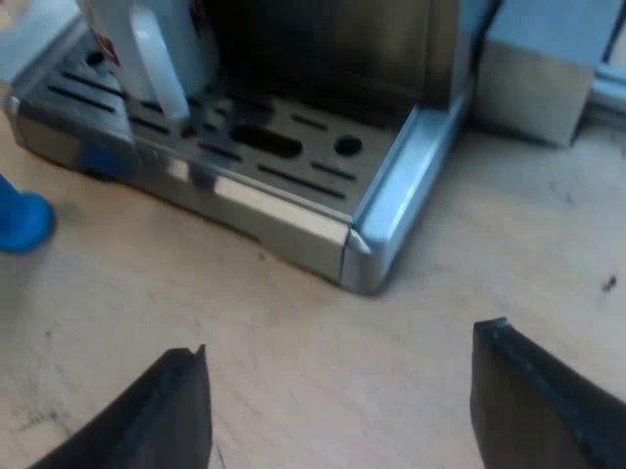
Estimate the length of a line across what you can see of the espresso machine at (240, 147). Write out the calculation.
Physical size ≈ 33.4 cm
Opposite edges: (23, 147), (450, 147)
Size in the image = 450 - 23 = 427 px
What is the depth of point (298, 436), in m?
0.367
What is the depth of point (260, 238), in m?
0.414
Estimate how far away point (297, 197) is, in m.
0.386
